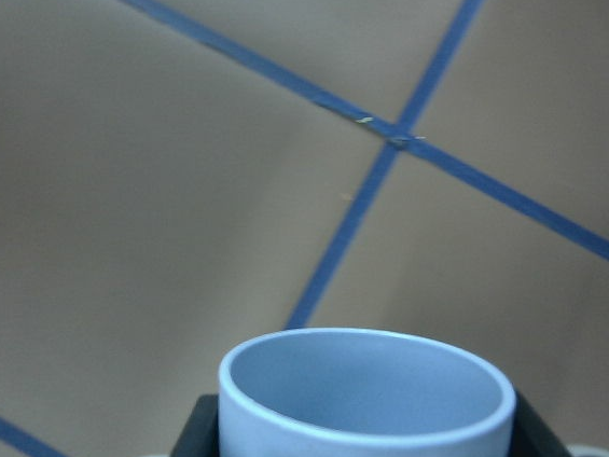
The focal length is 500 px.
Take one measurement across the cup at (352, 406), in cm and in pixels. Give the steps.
True span ≈ 7.9 cm
Edges: (219, 406), (514, 406)
Span in pixels = 514 − 219 = 295 px
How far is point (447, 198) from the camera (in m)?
0.28
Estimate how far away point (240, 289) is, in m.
0.27
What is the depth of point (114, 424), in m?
0.26
